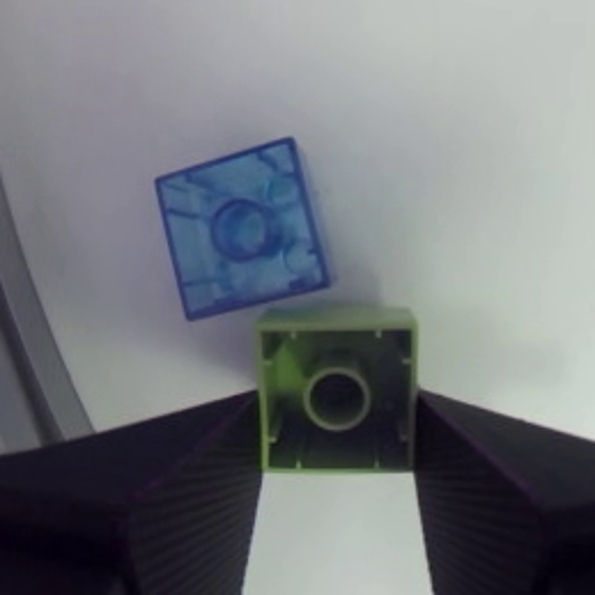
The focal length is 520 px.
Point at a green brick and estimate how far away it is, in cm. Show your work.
Location: (336, 350)
Opposite edges: (260, 388), (414, 388)
Apparent span = 414 − 260 = 154 px
Physical span ≈ 3.0 cm
Distance = focal length × physical span / apparent span = 520 × 3.0 / 154 = 10.1 cm
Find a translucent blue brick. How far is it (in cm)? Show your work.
Location: (235, 201)
Opposite edges: (222, 160), (259, 302)
Apparent span = √((259 − 222)² + (302 − 160)²) = 147 px
Physical span ≈ 3.0 cm
Distance = focal length × physical span / apparent span = 520 × 3.0 / 147 = 10.6 cm
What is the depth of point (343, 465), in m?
0.096
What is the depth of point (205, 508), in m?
0.064
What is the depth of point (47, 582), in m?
0.037
